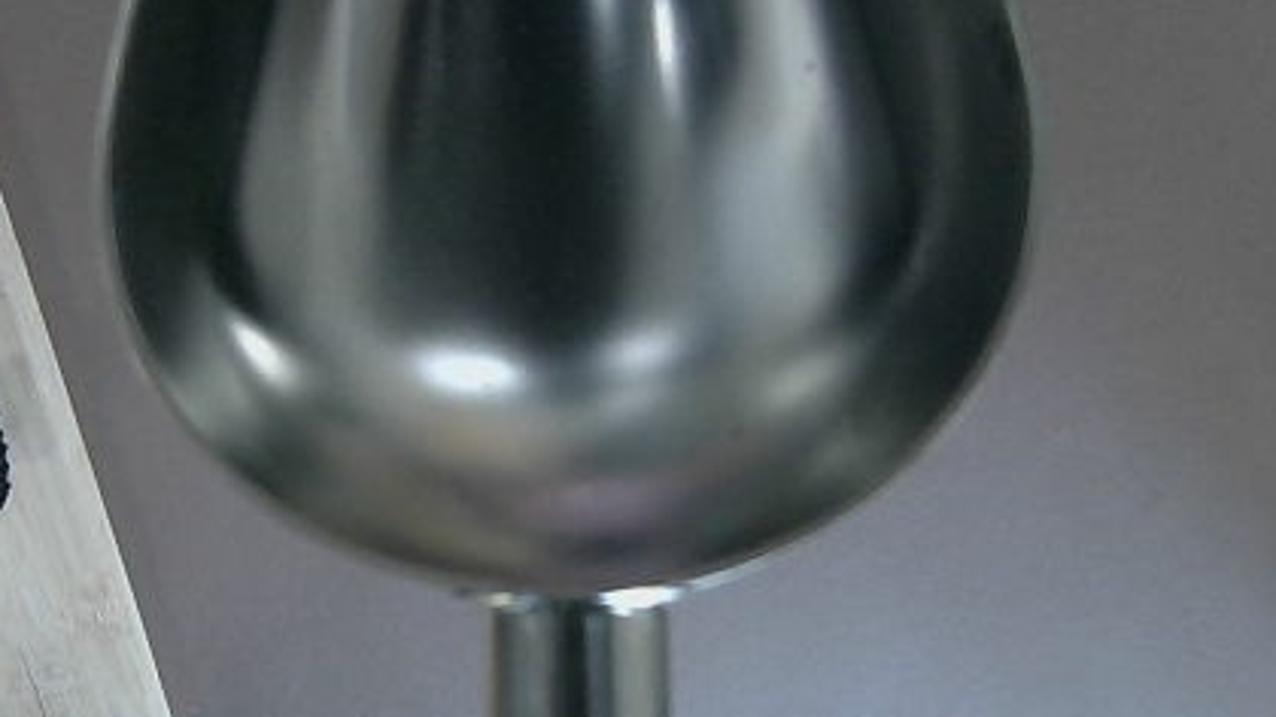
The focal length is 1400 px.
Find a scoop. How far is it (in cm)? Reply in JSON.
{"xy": [557, 98], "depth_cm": 12.2}
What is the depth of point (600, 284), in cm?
12.0
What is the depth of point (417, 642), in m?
0.456
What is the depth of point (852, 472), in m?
0.133
